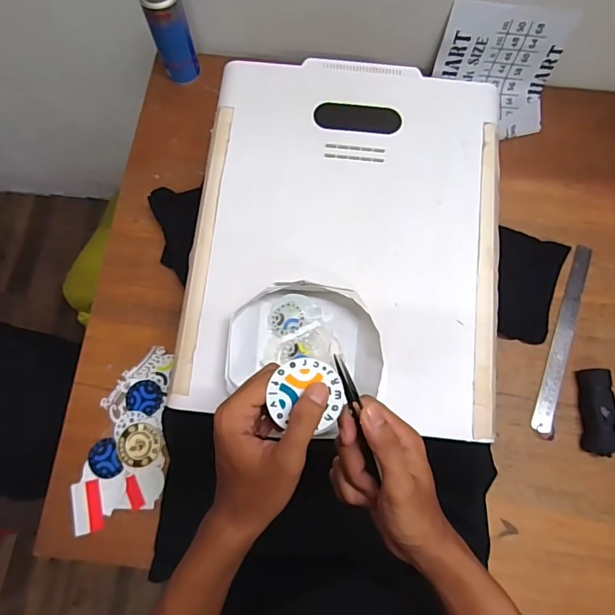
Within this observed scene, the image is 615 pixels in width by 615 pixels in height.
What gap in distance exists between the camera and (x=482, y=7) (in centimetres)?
72.9

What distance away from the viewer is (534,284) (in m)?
0.740

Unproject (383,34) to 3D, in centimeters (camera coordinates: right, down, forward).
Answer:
(15.0, -54.1, 88.4)

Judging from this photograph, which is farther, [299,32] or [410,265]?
[299,32]

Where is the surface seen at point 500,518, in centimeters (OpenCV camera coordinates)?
(28.9, 31.6, 66.9)

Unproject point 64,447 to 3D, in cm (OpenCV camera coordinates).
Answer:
(-37.0, 21.4, 67.9)

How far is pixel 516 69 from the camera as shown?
815 mm

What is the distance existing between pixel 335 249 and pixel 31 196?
1573 mm

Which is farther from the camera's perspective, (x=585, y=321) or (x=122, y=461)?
(x=585, y=321)

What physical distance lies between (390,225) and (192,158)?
1.403 ft

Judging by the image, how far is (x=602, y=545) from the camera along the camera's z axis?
65.7 centimetres

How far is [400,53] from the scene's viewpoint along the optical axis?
89.3 cm

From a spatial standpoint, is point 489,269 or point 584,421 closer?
point 489,269

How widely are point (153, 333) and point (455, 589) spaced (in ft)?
1.834

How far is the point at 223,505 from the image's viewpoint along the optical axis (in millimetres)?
335

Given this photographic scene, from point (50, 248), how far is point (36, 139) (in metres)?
0.437

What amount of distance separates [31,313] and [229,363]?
142.5cm

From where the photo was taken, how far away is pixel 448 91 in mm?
633

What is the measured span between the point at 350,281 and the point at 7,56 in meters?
1.717

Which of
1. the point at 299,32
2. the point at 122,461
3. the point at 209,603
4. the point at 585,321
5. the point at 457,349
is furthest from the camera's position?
the point at 299,32

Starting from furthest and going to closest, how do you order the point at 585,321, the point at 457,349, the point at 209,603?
1. the point at 585,321
2. the point at 457,349
3. the point at 209,603

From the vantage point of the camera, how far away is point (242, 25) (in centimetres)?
90.7

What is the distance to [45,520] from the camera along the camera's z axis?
652 mm
